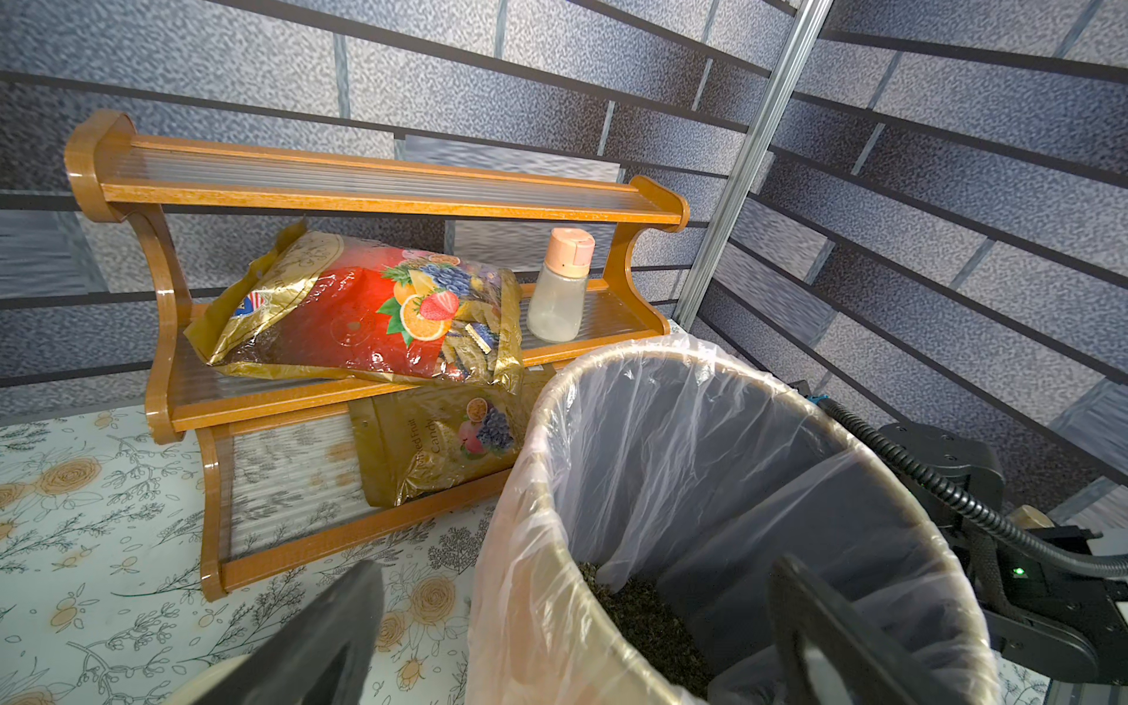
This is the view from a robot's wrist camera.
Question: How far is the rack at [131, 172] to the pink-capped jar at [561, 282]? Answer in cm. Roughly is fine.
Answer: It comes to 32 cm.

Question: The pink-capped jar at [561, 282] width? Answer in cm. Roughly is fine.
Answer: roughly 5 cm

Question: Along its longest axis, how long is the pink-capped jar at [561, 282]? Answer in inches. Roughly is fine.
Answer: close to 5 in

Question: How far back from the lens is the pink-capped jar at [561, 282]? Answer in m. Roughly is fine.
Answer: The camera is 0.43 m from the pink-capped jar at [561, 282].

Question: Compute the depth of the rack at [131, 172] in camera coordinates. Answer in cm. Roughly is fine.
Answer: That's 23 cm.

